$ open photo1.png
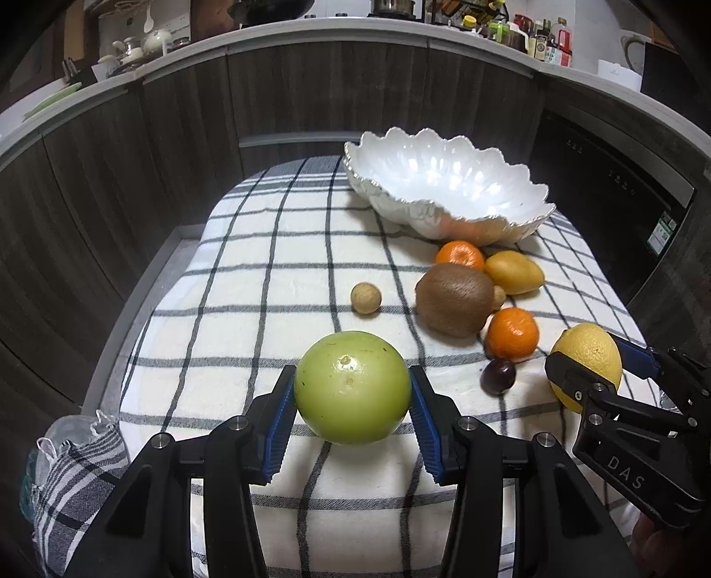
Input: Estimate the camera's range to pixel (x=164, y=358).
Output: Approx. 190 millimeters
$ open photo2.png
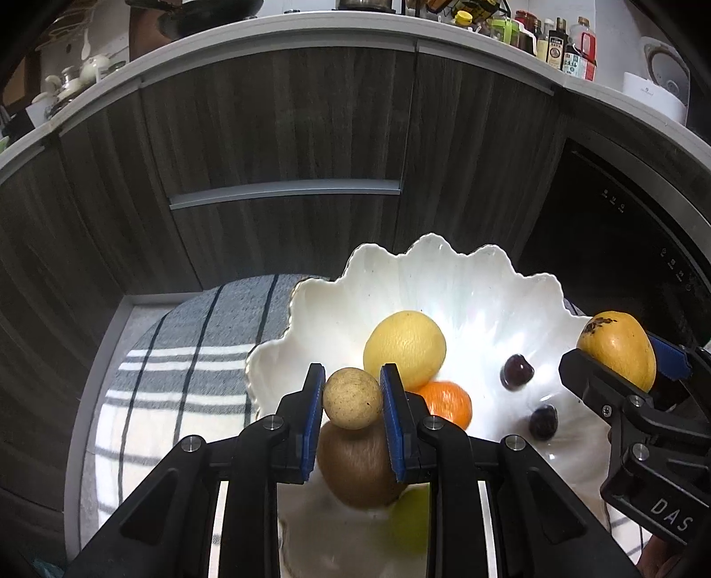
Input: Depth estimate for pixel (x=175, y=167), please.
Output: Approx. 487 millimeters
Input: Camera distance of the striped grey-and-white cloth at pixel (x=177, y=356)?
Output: Approx. 219 millimeters
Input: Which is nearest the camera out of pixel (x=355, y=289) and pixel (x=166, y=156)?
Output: Pixel (x=355, y=289)
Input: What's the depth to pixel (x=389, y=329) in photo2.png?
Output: Approx. 179 millimeters
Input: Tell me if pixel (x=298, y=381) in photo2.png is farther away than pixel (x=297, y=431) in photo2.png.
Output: Yes
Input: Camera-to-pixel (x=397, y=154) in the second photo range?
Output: Approx. 531 millimeters
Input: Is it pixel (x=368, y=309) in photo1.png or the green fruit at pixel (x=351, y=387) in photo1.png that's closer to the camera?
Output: The green fruit at pixel (x=351, y=387) in photo1.png
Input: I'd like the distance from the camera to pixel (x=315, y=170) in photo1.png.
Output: Approx. 418 millimeters
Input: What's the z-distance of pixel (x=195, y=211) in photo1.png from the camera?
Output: Approx. 940 millimeters
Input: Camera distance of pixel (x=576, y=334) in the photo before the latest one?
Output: Approx. 127 millimeters
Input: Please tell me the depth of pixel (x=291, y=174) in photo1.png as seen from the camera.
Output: Approx. 407 millimeters
